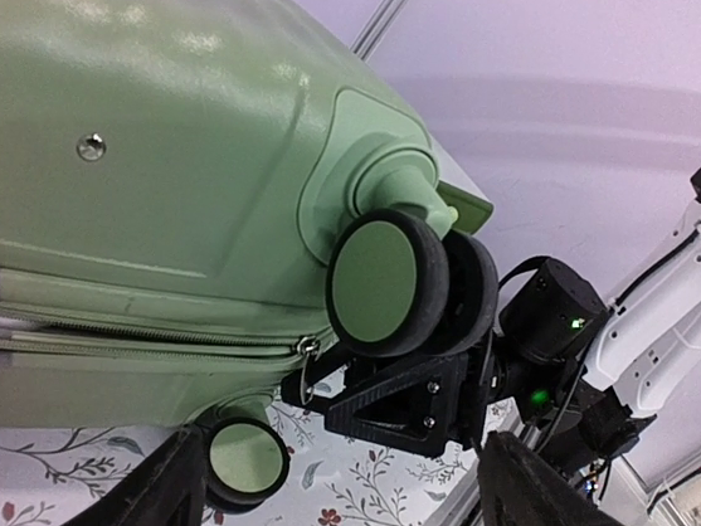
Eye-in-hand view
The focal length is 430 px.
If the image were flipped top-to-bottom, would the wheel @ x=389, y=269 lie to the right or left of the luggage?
right
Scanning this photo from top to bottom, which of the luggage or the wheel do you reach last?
the wheel
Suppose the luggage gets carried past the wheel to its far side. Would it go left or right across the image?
right
